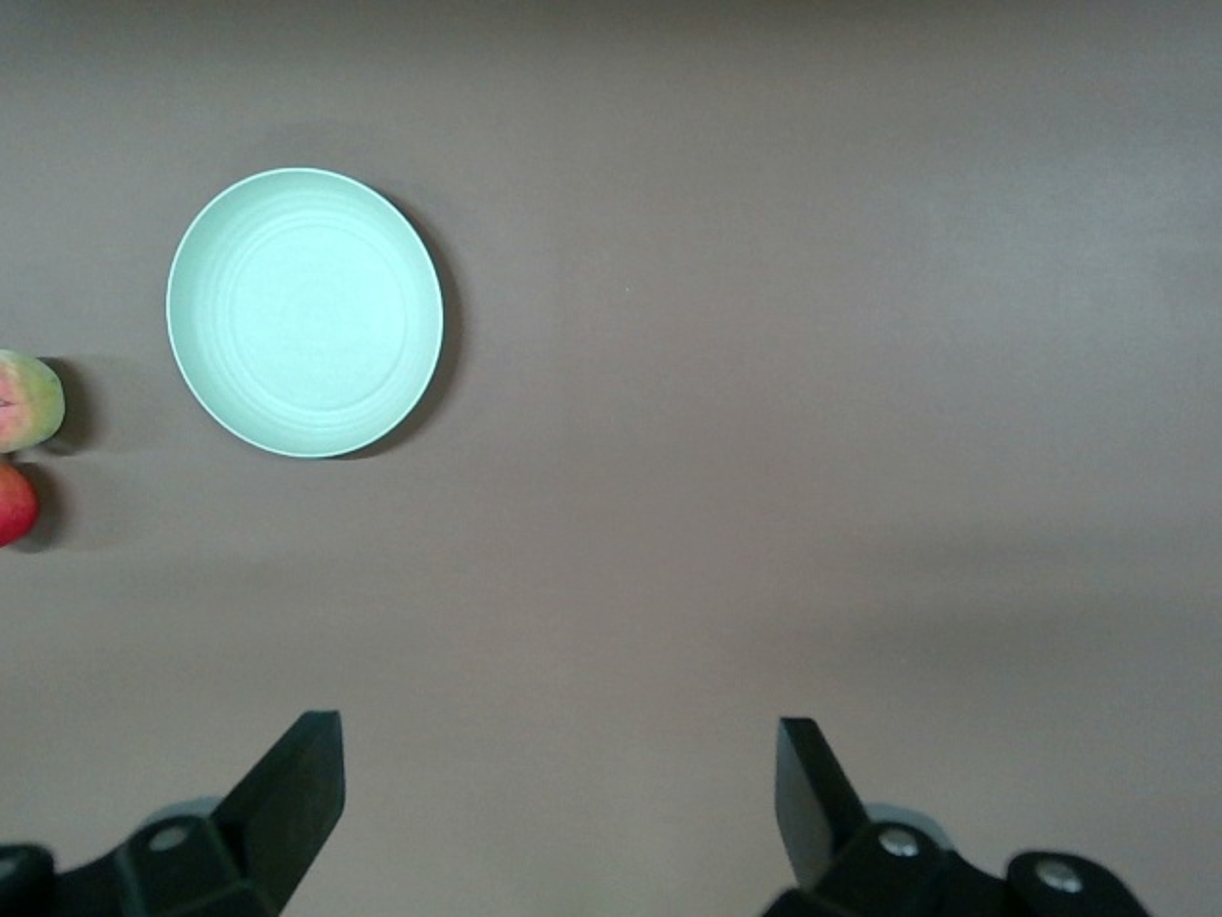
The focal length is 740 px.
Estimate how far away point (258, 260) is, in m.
0.60
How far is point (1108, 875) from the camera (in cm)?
9.6
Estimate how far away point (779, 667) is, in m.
0.62
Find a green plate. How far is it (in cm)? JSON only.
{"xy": [308, 312], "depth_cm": 60.5}
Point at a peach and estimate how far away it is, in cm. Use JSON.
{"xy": [25, 402], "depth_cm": 57.9}
